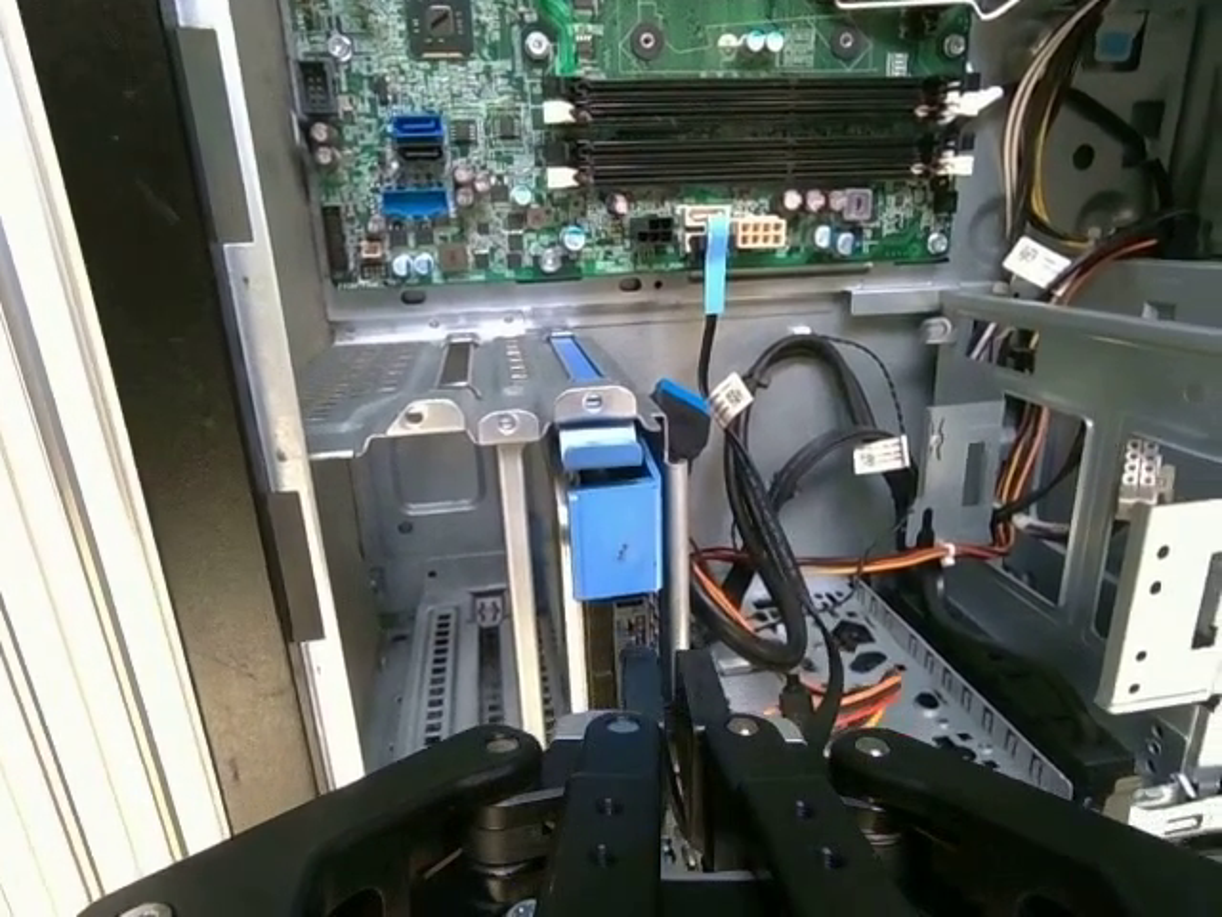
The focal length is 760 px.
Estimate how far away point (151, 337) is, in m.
0.124
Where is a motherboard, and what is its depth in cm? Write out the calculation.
Pixel: (493, 138)
Edges: (304, 144), (963, 144)
Size in pixels = 963 − 304 = 659 px
Physical size ≈ 23.8 cm
Depth = focal length × physical size ÷ size in pixels = 760 × 23.8 ÷ 659 = 27.4 cm
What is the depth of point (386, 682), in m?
0.272
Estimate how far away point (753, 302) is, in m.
0.314
